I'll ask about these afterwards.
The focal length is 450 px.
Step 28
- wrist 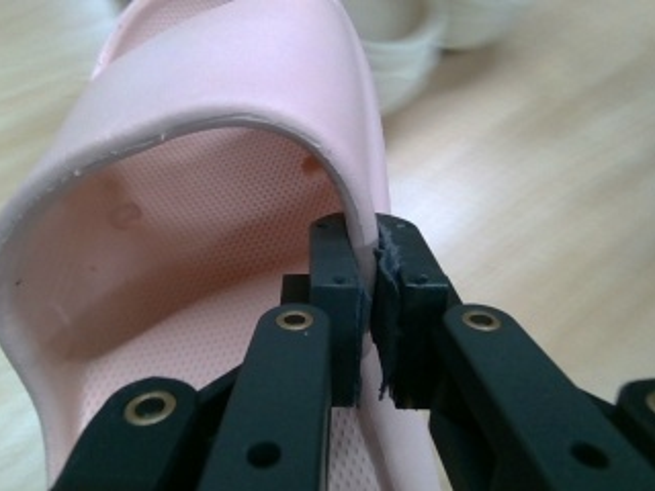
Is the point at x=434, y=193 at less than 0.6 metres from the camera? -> Yes.
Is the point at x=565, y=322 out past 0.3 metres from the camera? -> No.
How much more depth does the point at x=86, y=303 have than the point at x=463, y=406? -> 0.055 metres.
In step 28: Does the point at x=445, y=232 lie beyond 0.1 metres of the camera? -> Yes.
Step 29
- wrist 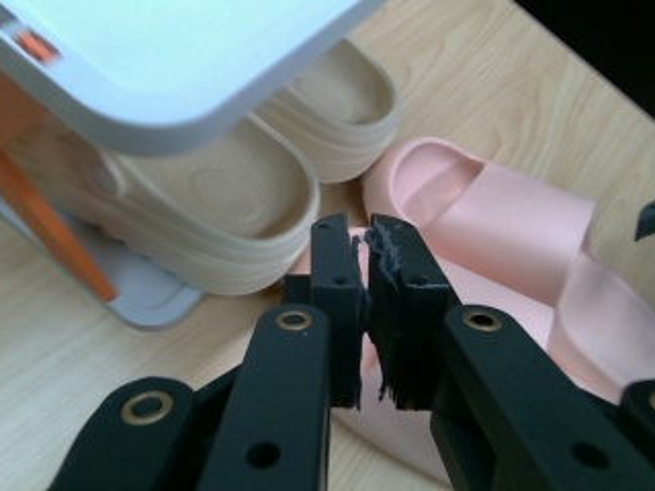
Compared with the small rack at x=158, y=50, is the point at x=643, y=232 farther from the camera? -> Yes.
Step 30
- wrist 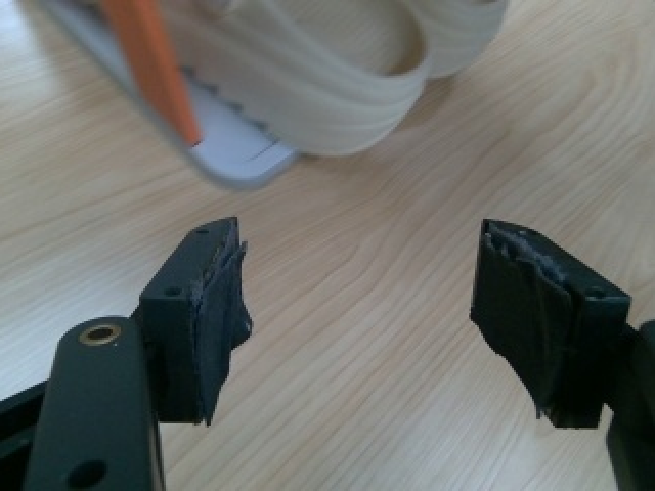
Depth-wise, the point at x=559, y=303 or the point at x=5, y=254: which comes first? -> The point at x=559, y=303.
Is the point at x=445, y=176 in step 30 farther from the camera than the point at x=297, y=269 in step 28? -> Yes.
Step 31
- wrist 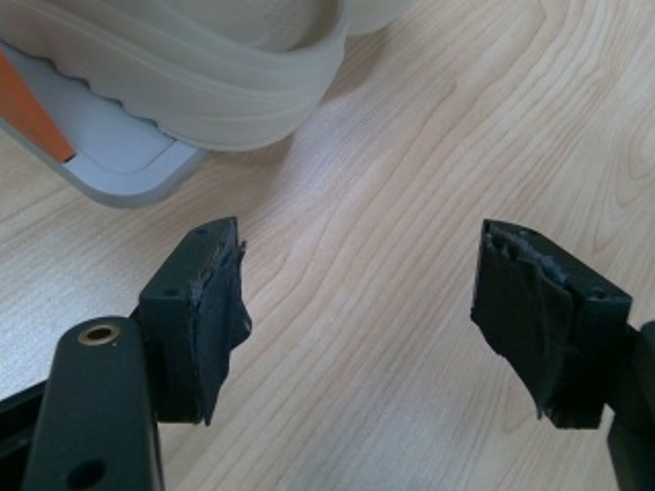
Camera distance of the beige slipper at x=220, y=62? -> 0.147 metres.
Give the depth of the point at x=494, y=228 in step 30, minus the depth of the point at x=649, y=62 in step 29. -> -0.468 metres.
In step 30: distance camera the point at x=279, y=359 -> 0.195 metres.
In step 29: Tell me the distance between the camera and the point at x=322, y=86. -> 0.304 metres.
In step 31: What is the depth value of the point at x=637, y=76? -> 0.349 metres.
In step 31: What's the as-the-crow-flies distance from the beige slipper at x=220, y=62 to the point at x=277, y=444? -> 0.141 metres.
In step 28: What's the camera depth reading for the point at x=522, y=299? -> 0.246 metres.
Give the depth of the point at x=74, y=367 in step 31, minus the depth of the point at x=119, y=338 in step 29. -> -0.170 metres.
